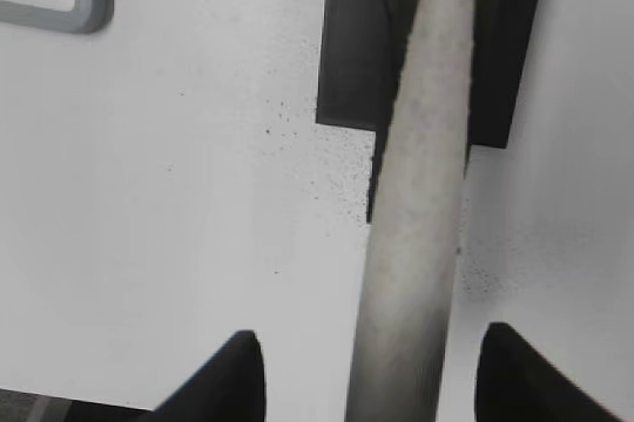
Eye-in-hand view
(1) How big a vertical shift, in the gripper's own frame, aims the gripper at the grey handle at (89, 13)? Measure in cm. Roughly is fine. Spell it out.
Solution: up six centimetres
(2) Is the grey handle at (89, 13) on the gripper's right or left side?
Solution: left
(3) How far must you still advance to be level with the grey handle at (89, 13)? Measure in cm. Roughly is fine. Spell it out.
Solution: fifteen centimetres
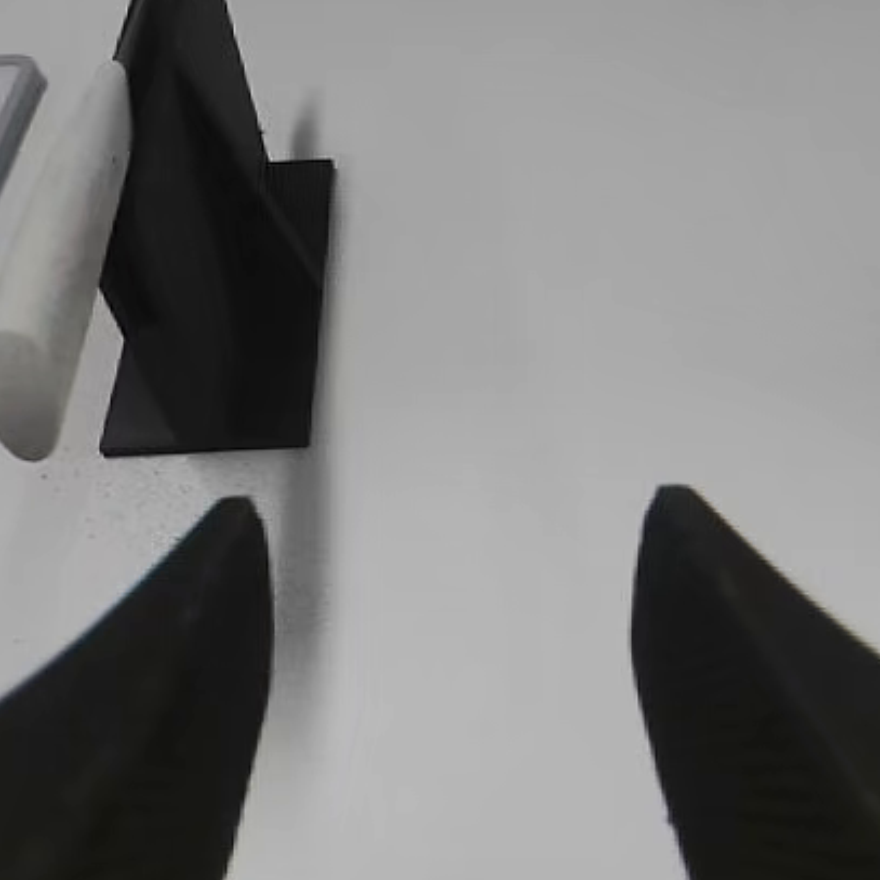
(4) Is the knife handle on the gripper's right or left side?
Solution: left
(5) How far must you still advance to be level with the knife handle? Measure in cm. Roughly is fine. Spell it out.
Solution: fourteen centimetres
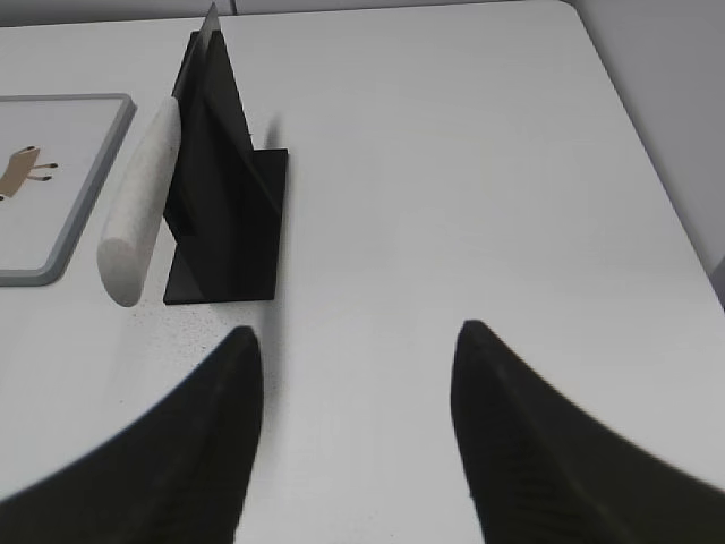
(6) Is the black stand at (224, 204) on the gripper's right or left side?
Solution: left
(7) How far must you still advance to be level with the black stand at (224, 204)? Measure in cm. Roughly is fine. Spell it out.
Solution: twenty-six centimetres
